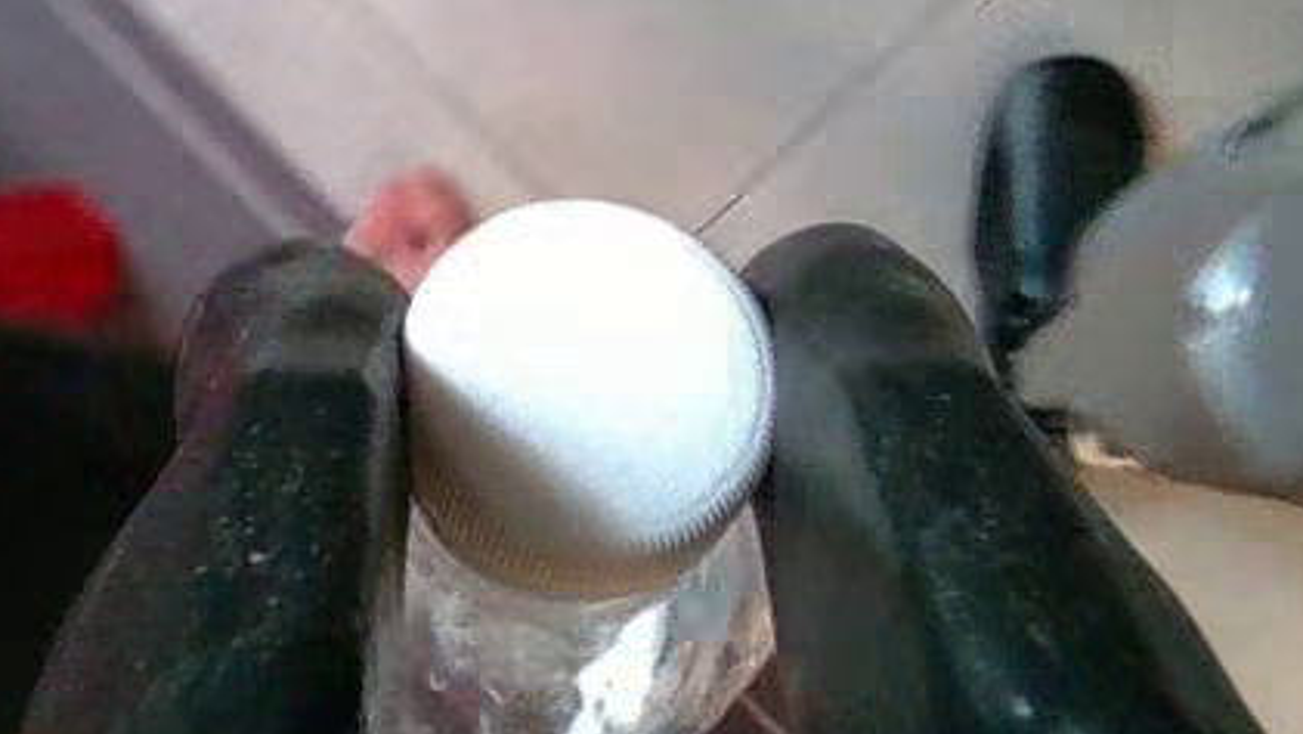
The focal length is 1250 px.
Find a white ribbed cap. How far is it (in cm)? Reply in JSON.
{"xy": [586, 354], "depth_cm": 8.5}
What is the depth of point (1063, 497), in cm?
6.5
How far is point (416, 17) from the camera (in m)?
0.669
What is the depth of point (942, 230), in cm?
62.1
